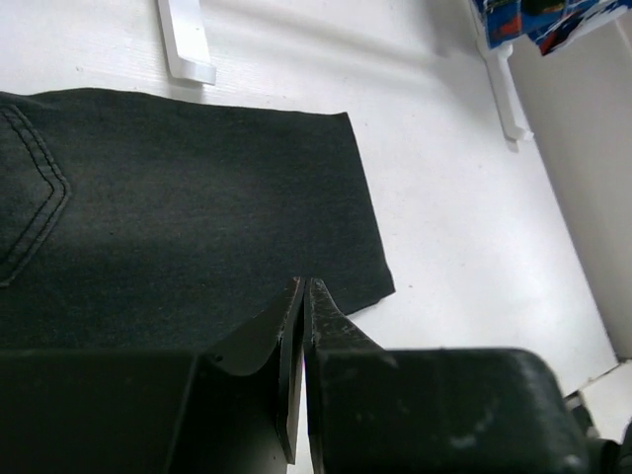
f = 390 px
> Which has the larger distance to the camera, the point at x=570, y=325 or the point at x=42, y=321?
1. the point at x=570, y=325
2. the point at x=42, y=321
1
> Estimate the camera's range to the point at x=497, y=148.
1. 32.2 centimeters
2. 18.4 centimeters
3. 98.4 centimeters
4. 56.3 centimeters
4
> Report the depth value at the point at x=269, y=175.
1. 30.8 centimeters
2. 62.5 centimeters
1
